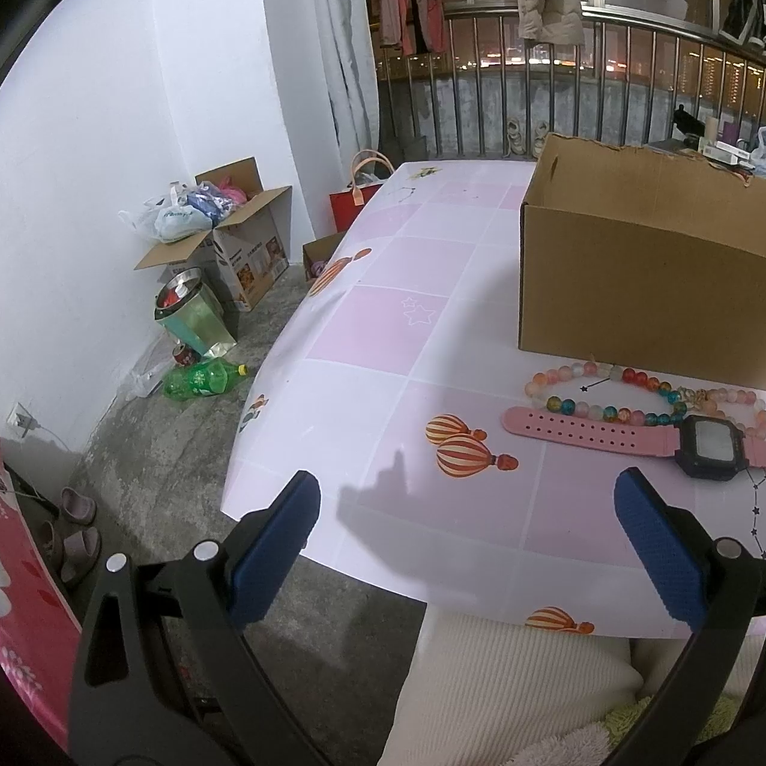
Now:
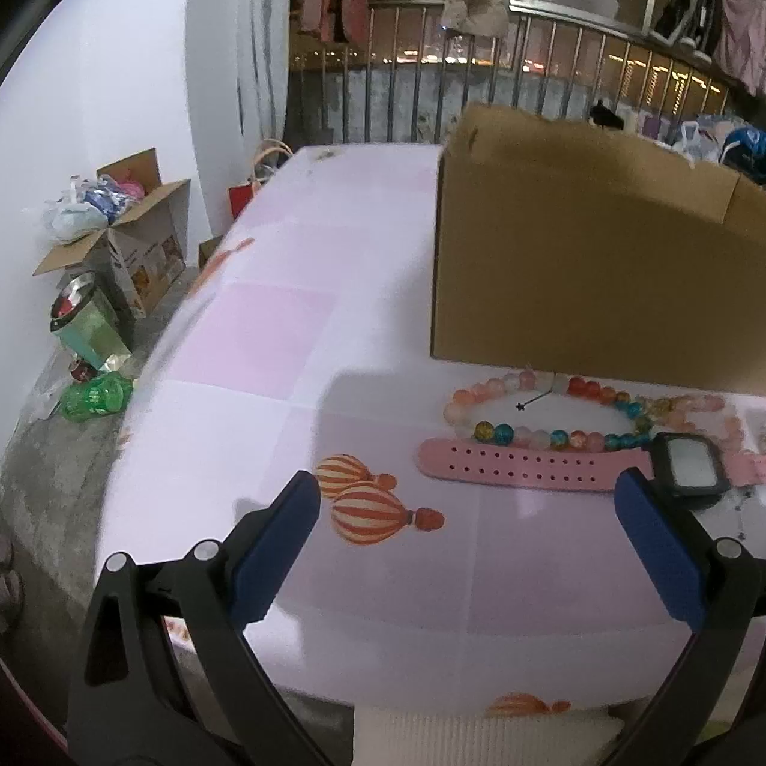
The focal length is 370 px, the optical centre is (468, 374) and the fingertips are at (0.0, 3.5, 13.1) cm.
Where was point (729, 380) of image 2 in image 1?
[764, 380]
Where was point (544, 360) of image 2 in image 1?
[605, 354]
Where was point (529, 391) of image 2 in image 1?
[591, 377]
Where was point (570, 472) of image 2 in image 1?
[616, 439]
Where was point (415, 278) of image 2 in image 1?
[508, 287]
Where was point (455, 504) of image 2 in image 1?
[528, 453]
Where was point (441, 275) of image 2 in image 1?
[525, 290]
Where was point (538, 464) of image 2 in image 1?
[591, 431]
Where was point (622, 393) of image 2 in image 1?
[665, 383]
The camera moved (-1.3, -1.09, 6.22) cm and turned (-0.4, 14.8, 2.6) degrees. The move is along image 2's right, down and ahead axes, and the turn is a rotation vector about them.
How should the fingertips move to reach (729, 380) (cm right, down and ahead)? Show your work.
In image 1: (764, 380)
Lens distortion: too large to triangulate
Depth ≈ 20.4 cm
Right of the camera ≈ 17.6 cm
Down from the camera ≈ 0.4 cm
Offset = (right, down, depth) − fingertips = (17.6, 0.4, 20.4) − (0.0, 3.5, 13.1) = (17.6, -3.1, 7.3) cm
Between the fingers? no
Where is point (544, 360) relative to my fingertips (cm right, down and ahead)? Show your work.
In image 1: (605, 354)
Lens distortion: too large to triangulate
Depth ≈ 20.2 cm
Right of the camera ≈ 4.3 cm
Down from the camera ≈ -0.8 cm
Offset = (right, down, depth) − fingertips = (4.3, -0.8, 20.2) − (0.0, 3.5, 13.1) = (4.3, -4.3, 7.1) cm
Between the fingers? no
